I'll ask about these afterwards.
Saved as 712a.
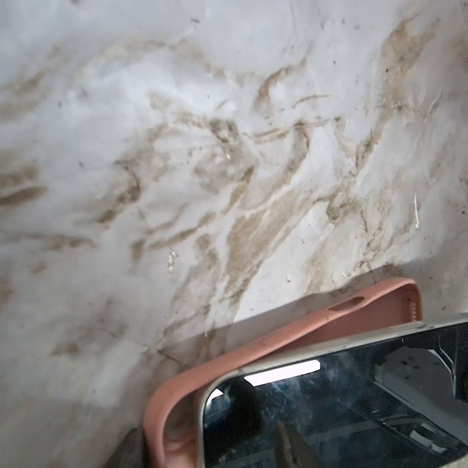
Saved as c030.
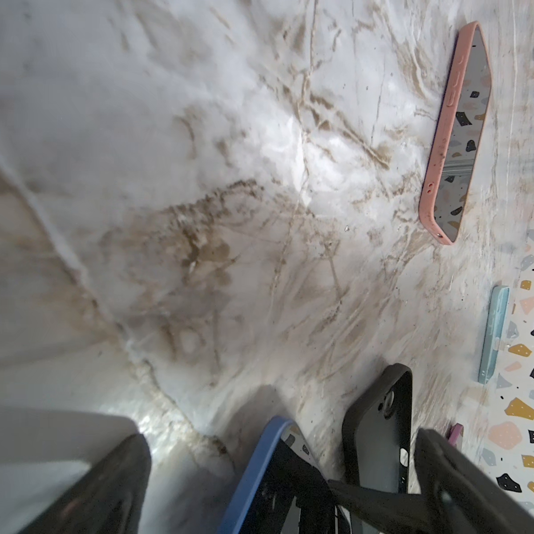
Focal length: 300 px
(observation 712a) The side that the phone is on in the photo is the right.
